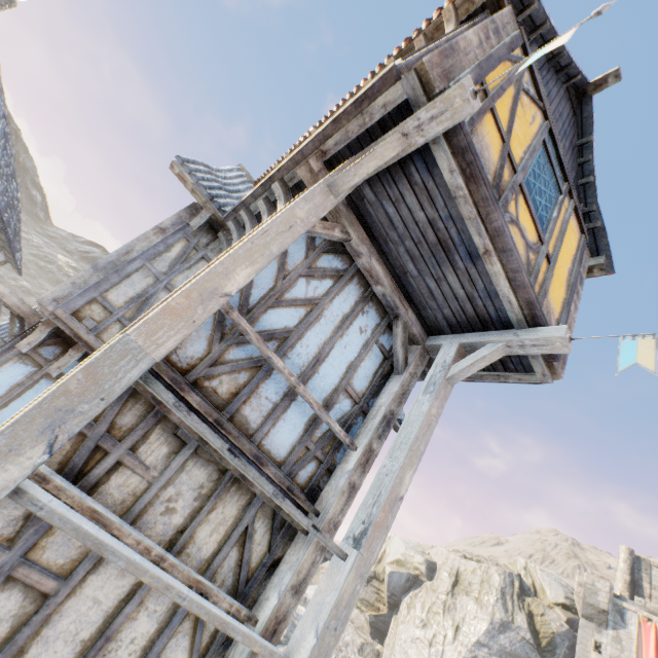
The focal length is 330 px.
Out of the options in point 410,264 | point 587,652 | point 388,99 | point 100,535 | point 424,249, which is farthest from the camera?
point 587,652

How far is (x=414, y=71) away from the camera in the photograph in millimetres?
2883

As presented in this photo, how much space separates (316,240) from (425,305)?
5.91 feet

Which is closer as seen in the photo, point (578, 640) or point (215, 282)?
point (215, 282)

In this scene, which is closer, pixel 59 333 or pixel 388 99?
pixel 388 99

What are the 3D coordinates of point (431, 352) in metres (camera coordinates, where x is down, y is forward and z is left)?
(0.35, 4.98, -1.55)

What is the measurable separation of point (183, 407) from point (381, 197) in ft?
10.3

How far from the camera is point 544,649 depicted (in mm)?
24594

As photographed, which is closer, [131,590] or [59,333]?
[131,590]

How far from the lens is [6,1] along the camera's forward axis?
1269 cm

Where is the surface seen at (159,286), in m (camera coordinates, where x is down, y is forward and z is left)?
(-0.72, 5.55, 2.86)

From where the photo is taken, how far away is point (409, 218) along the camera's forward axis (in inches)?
154

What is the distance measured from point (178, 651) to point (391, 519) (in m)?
2.20

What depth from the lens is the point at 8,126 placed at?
13078 mm

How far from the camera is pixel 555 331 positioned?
12.2ft

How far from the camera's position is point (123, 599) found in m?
2.68

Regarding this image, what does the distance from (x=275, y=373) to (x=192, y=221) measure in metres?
3.85

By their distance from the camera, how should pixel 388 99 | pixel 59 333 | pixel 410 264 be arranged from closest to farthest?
pixel 388 99, pixel 410 264, pixel 59 333

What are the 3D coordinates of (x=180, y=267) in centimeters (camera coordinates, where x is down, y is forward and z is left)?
(-108, 580, 262)

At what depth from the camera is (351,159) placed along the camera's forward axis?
346 cm

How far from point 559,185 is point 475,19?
2528 mm

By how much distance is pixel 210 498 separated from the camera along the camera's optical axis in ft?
10.4

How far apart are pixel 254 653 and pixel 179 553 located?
3.64ft
